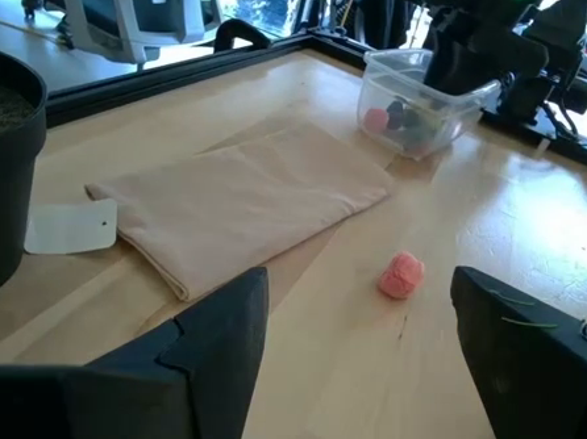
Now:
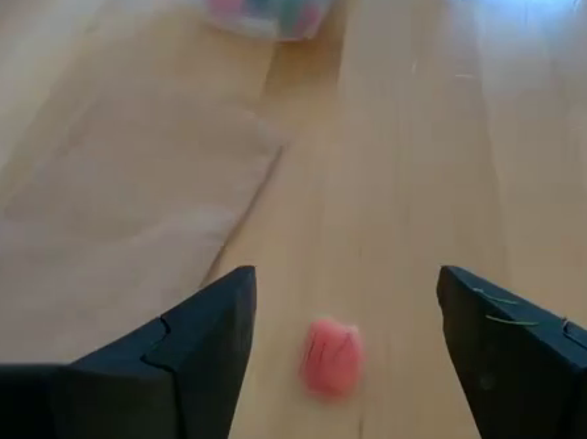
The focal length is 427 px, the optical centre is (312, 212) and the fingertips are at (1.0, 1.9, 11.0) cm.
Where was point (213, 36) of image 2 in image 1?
[363, 137]
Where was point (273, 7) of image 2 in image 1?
[403, 136]
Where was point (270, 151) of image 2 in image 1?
[386, 189]
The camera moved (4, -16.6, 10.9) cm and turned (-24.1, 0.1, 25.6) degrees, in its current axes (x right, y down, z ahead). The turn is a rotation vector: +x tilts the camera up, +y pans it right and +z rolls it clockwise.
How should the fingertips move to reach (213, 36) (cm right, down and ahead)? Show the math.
Same point in image 1: (363, 137)
Lens distortion: small
With the camera's turn undone = (363, 137) rotated by (24.1, -0.1, -25.6) degrees = (282, -89)
Disparity in y = -89 - 36 = -125 px
Pixels from centre = -89 - 212 = -301 px
Depth = (focal length * move down - pixels from centre * move ahead) / disparity = (427 * (-16.6) - (-301) * 10.9) / (-125) = (-7088.2 - (-3280.9)) / (-125) = -3807.3 / (-125) = 30.5 cm
Right of the camera = (x - centre x) * depth / focal length = (213 - 312) * 30.5 / 427 = -7.1 cm
Down from the camera = (y - centre y) * depth / focal length = (36 - 212) * 30.5 / 427 = -12.6 cm
From the fingertips = (right, down, depth) - fingertips = (-7.1, -12.6, 30.5) - (1.0, 1.9, 11.0) = (-8.1, -14.5, 19.5) cm
Would the fingertips close on that exact spot? no
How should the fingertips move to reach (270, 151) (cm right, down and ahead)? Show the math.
Same point in image 1: (386, 189)
Lens distortion: small
With the camera's turn undone = (386, 189) rotated by (24.1, -0.1, -25.6) degrees = (332, -37)
Disparity in y = -37 - 151 = -188 px
Pixels from centre = -37 - 212 = -249 px
Depth = (focal length * move down - pixels from centre * move ahead) / disparity = (427 * (-16.6) - (-249) * 10.9) / (-188) = (-7088.2 - (-2714.1)) / (-188) = -4374.1 / (-188) = 23.3 cm
Right of the camera = (x - centre x) * depth / focal length = (270 - 312) * 23.3 / 427 = -2.3 cm
Down from the camera = (y - centre y) * depth / focal length = (151 - 212) * 23.3 / 427 = -3.3 cm
From the fingertips = (right, down, depth) - fingertips = (-2.3, -3.3, 23.3) - (1.0, 1.9, 11.0) = (-3.3, -5.2, 12.3) cm
Would the fingertips close on that exact spot? no
